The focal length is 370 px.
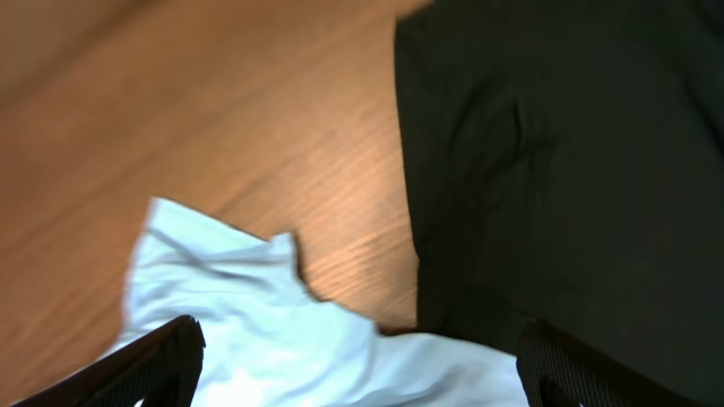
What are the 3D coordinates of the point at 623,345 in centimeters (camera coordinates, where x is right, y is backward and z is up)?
(28.3, -38.7, -15.3)

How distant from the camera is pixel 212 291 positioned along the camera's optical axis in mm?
426

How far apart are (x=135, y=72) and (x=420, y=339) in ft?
1.520

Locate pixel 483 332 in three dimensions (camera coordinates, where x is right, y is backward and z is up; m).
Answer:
(0.137, -0.401, -0.144)

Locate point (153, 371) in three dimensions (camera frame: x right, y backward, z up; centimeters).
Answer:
(-4.1, -7.3, -3.4)

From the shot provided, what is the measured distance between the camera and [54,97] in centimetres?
45.1

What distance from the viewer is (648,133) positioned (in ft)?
1.296

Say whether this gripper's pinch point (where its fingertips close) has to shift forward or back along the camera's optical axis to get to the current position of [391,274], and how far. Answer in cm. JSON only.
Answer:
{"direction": "forward", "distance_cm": 31.7}

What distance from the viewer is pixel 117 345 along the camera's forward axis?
1.407 feet

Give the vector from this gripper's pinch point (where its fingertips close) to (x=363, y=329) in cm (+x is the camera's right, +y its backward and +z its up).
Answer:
(0.6, -31.6, -10.8)

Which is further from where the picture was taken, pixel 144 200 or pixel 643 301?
pixel 144 200

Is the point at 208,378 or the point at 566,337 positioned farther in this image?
the point at 208,378

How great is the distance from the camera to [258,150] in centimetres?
42.9

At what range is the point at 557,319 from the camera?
0.396 m

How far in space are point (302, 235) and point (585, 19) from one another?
0.400 meters

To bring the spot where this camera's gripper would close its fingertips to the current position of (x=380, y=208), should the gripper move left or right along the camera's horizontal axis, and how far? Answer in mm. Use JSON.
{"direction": "right", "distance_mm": 25}

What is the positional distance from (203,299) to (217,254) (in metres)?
0.054

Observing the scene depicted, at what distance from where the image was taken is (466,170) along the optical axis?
0.410 meters

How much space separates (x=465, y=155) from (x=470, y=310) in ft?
0.564

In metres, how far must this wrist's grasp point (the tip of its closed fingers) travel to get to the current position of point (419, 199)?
0.328

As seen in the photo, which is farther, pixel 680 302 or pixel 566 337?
pixel 680 302

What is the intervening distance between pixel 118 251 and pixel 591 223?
0.544 m

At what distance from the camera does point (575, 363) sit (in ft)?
0.230

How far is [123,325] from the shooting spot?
432mm

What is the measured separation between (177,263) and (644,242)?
1.718ft
